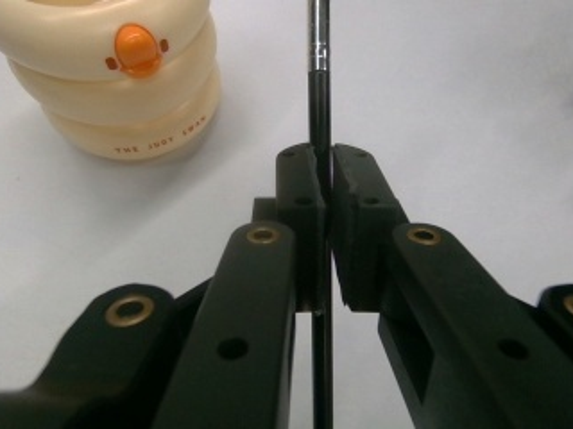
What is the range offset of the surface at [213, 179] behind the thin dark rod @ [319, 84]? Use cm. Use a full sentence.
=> Measured from the camera, the surface at [213, 179] sits behind the thin dark rod @ [319, 84] by 14.3 cm.
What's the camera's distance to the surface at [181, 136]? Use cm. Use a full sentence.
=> The estimated depth of the surface at [181, 136] from the camera is 22.3 cm.
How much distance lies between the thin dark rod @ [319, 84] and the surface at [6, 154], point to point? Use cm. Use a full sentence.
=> Measured in 3D, the distance from the thin dark rod @ [319, 84] to the surface at [6, 154] is 22.1 cm.
